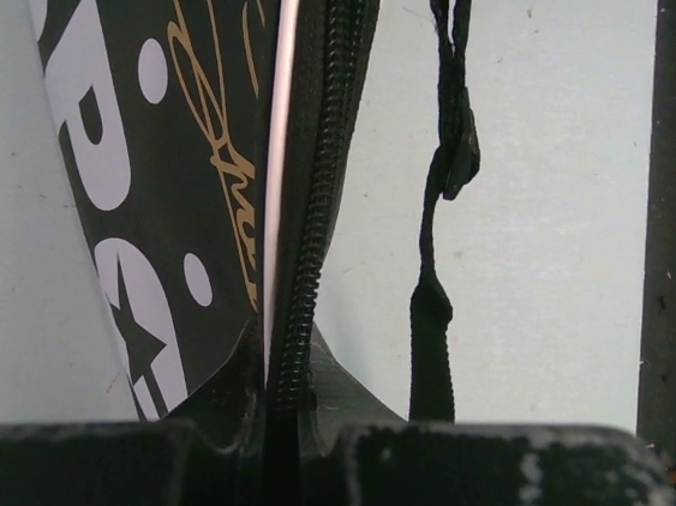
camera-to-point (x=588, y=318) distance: 10.4 in.
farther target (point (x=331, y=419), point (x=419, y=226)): Point (x=419, y=226).
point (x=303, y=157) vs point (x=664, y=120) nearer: Point (x=303, y=157).
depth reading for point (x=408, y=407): 10.6 in.
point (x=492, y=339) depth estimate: 10.6 in.
